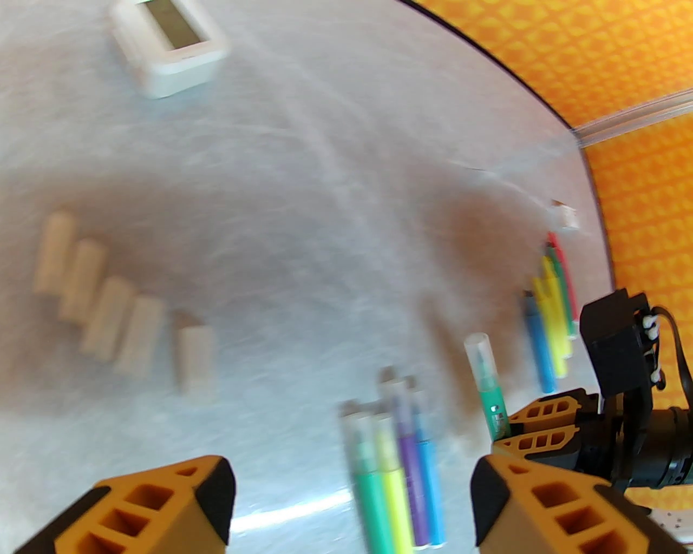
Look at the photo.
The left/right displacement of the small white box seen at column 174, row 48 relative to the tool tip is 8.3 centimetres to the left.
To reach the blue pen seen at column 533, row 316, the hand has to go right.
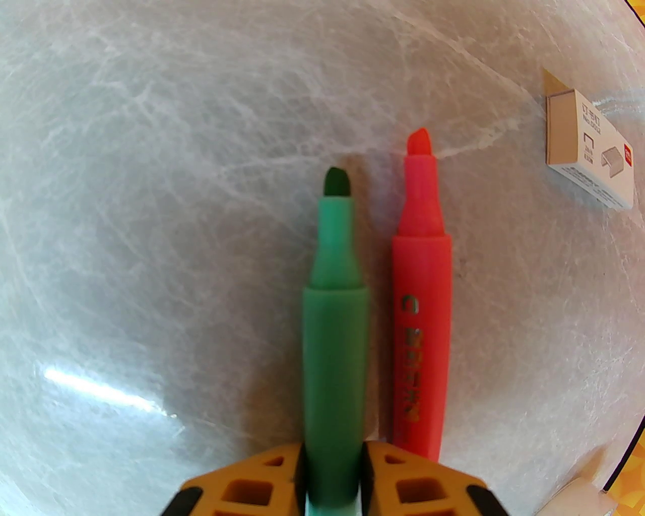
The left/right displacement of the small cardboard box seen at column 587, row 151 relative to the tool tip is 8.7 centimetres to the right.
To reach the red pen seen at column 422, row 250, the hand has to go right.
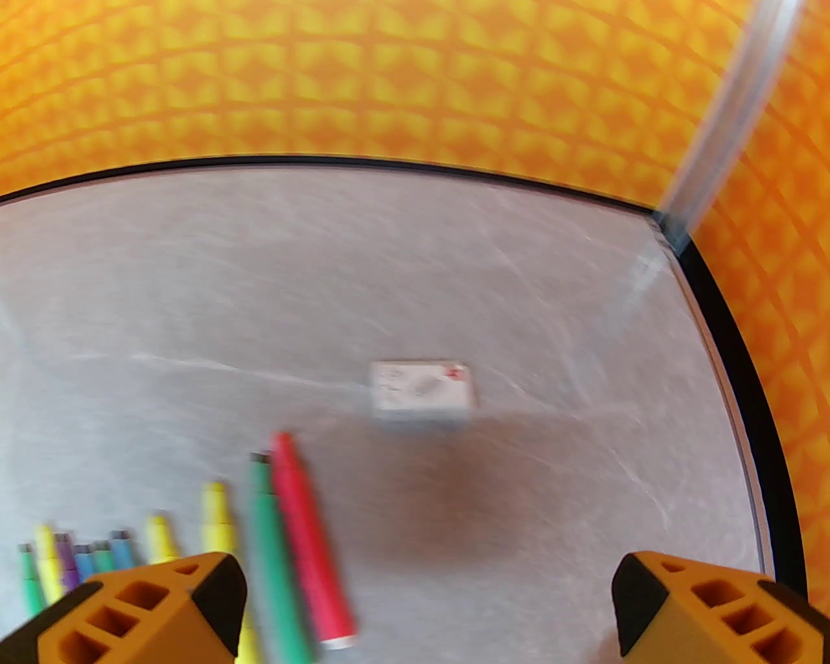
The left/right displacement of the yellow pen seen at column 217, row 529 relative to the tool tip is 10.8 centimetres to the left.
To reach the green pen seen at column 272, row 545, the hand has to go left.
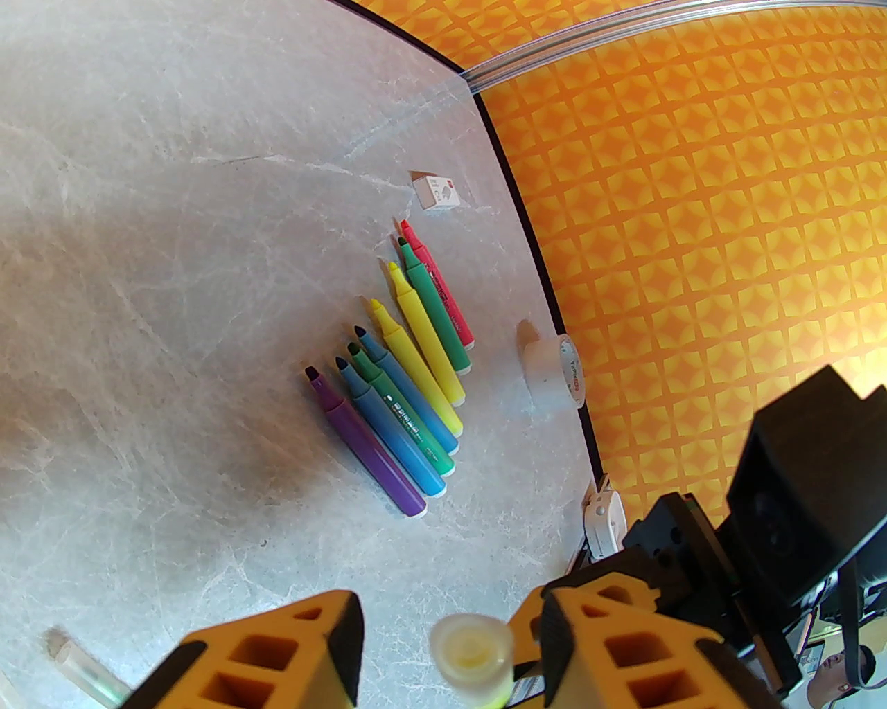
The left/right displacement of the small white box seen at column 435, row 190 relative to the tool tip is 1.7 centimetres to the right.
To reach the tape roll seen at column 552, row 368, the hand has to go right.
